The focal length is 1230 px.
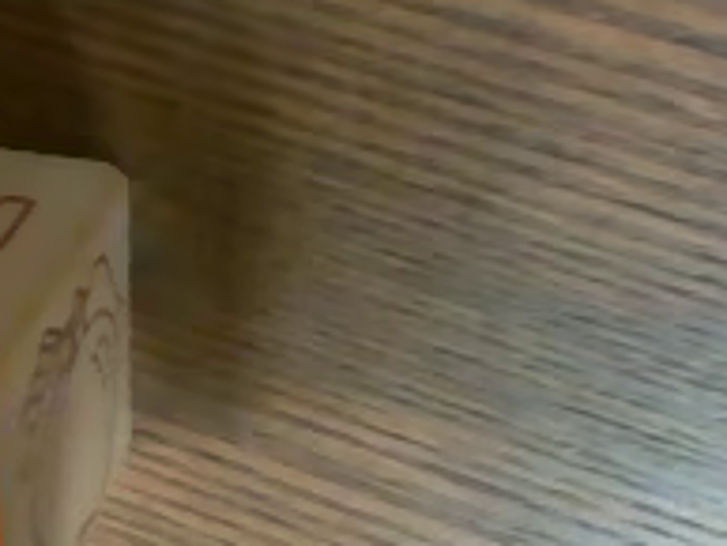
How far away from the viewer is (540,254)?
9.5 centimetres

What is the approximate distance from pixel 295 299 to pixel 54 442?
0.024 meters

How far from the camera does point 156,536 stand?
11.6 cm

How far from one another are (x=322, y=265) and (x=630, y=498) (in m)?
0.032

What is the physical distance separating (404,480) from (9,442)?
41mm

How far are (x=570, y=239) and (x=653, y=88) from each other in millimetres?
12

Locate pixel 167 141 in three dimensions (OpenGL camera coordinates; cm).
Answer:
(-1.5, 1.0, -9.4)

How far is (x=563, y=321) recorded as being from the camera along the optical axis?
0.097 meters

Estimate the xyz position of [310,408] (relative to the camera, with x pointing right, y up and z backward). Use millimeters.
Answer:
(-5, -12, -105)

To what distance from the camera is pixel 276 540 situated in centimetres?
11.4

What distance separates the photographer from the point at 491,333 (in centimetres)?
9.9

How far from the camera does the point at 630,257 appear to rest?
9.4cm

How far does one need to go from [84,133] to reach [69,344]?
0.018 meters

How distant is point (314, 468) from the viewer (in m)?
0.109

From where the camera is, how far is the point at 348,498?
0.360ft

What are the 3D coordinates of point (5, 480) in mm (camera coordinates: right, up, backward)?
(-23, -14, -78)

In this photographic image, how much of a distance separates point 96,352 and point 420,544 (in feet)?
0.118

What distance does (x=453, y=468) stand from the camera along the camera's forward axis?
0.106 metres
